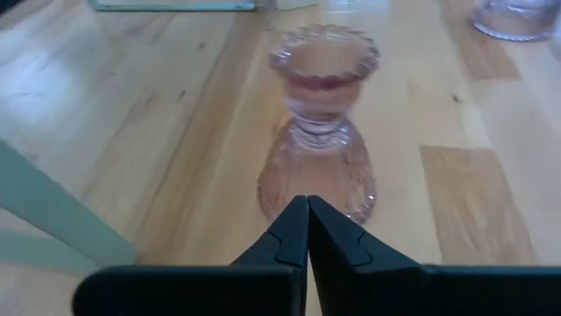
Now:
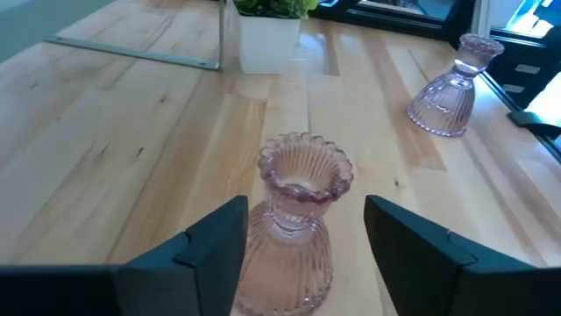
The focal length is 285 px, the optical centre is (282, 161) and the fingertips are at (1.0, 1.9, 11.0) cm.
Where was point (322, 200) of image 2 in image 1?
[350, 80]
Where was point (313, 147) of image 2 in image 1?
[337, 38]
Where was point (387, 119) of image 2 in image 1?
[445, 34]
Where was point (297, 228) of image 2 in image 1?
[328, 130]
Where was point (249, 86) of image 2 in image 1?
[285, 21]
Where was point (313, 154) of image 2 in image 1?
[337, 45]
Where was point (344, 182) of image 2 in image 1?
[370, 59]
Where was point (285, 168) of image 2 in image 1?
[307, 63]
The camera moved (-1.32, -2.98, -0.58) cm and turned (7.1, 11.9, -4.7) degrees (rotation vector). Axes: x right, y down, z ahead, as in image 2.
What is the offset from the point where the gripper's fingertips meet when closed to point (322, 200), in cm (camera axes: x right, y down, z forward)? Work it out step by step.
In image 1: (350, 80)
Lens distortion: small
With the camera's turn undone = (350, 80) rotated by (-7.1, -11.9, 4.7) degrees = (293, 122)
Disparity in y = 122 - 200 = -78 px
Pixels from centre = 122 - 161 = -39 px
Depth = (focal length * move down - pixels from centre * move ahead) / disparity = (285 * (-2.98) - (-39) * (-0.58)) / (-78) = (-849.3 - 22.62) / (-78) = -871.92 / (-78) = 11.2 cm
Right of the camera = (x - centre x) * depth / focal length = (322 - 282) * 11.2 / 285 = 1.6 cm
Down from the camera = (y - centre y) * depth / focal length = (200 - 161) * 11.2 / 285 = 1.5 cm
Offset = (right, down, depth) - fingertips = (1.6, 1.5, 11.2) - (1.0, 1.9, 11.0) = (0.6, -0.4, 0.2) cm
Is that point where the fingertips would close? yes
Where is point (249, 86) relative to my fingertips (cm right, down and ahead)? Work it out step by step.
In image 1: (285, 21)
Lens distortion: small
With the camera's turn undone = (285, 21) rotated by (-7.1, -11.9, 4.7) degrees = (236, 59)
Disparity in y = 59 - 86 = -27 px
Pixels from centre = 59 - 161 = -102 px
Depth = (focal length * move down - pixels from centre * move ahead) / disparity = (285 * (-2.98) - (-102) * (-0.58)) / (-27) = (-849.3 - 59.16) / (-27) = -908.46 / (-27) = 33.6 cm
Right of the camera = (x - centre x) * depth / focal length = (249 - 282) * 33.6 / 285 = -3.9 cm
Down from the camera = (y - centre y) * depth / focal length = (86 - 161) * 33.6 / 285 = -8.8 cm
Offset = (right, down, depth) - fingertips = (-3.9, -8.8, 33.6) - (1.0, 1.9, 11.0) = (-4.9, -10.7, 22.6) cm
Is that point where the fingertips would close? no
